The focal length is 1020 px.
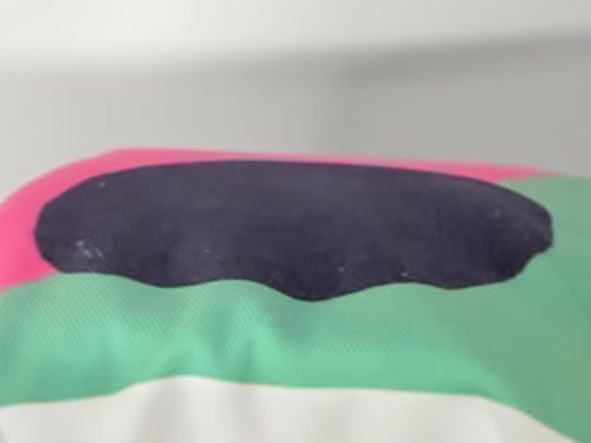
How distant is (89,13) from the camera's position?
0.695 feet

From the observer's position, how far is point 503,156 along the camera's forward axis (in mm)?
219

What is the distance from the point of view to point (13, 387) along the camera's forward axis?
82 mm

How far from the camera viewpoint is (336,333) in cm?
8.2

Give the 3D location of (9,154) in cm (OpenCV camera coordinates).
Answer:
(-6.2, -1.5, 22.1)

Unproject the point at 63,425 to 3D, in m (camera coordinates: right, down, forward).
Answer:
(-0.018, 0.016, 0.081)

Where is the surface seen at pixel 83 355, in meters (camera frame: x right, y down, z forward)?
(-0.017, 0.011, 0.082)

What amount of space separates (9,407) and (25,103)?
0.146 metres

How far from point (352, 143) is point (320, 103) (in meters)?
0.011

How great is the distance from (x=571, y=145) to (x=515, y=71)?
0.021 metres

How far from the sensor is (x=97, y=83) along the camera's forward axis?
0.710ft

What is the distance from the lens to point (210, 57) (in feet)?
0.702

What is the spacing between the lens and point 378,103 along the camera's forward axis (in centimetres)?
21.6

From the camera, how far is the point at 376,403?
0.261 ft

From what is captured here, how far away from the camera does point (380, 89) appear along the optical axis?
21.5 centimetres
